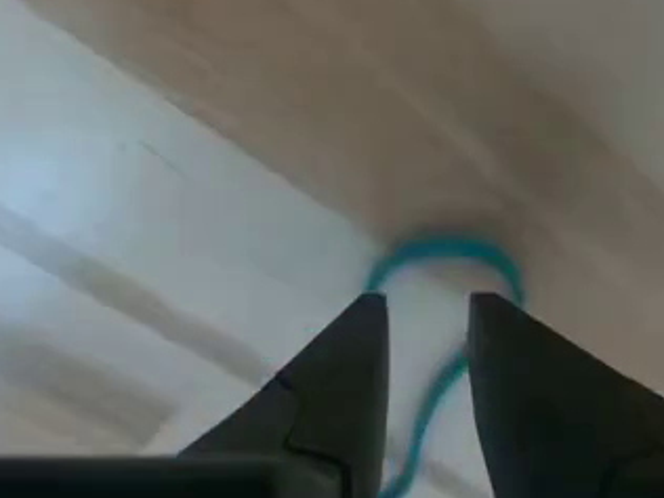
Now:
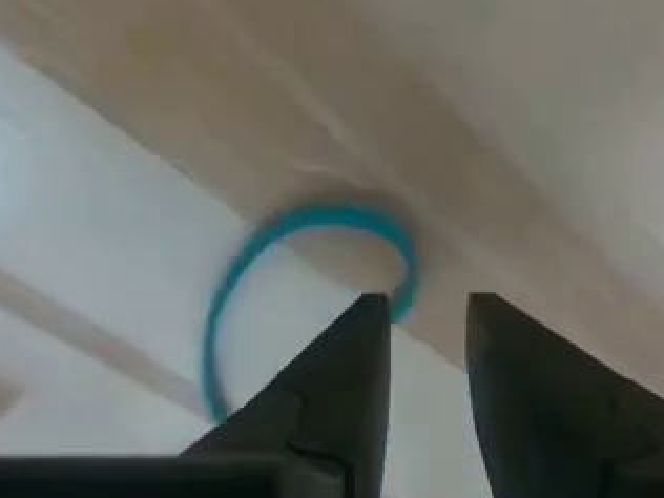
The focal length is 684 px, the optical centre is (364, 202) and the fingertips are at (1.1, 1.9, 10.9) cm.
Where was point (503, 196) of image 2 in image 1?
[636, 210]
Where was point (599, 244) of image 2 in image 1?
out of view
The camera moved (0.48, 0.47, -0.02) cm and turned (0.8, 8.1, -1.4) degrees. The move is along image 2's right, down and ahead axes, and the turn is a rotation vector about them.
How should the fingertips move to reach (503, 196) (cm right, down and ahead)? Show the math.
Same point in image 1: (636, 210)
Lens distortion: small
Without the rotation = (636, 210) rotated by (-0.8, -8.1, 1.4) degrees = (529, 224)
Parallax in y = 224 - 196 = 28 px
Pixels from centre = 224 - 202 = 22 px
Depth = (focal length * move down - pixels from centre * move ahead) / parallax = (684 * 0.47 - 22 * (-0.02)) / 28 = (321.48 - (-0.44)) / 28 = 321.92 / 28 = 11.5 cm
Right of the camera = (x - centre x) * depth / focal length = (503 - 364) * 11.5 / 684 = 2.3 cm
Down from the camera = (y - centre y) * depth / focal length = (196 - 202) * 11.5 / 684 = -0.1 cm
Offset = (right, down, depth) - fingertips = (2.3, -0.1, 11.5) - (1.1, 1.9, 10.9) = (1.2, -2.0, 0.6) cm
Would the fingertips close on that exact spot? maybe
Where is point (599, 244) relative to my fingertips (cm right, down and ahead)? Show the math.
Same point in image 1: out of view, so can't triangulate
Depth ≈ 12.2 cm
Right of the camera = (x - centre x) * depth / focal length = (599 - 364) * 12.2 / 684 = 4.2 cm
Down from the camera = (y - centre y) * depth / focal length = (244 - 202) * 12.2 / 684 = 0.7 cm
Offset = (right, down, depth) - fingertips = (4.2, 0.7, 12.2) - (1.1, 1.9, 10.9) = (3.1, -1.2, 1.3) cm
Would the fingertips close on that exact spot? no
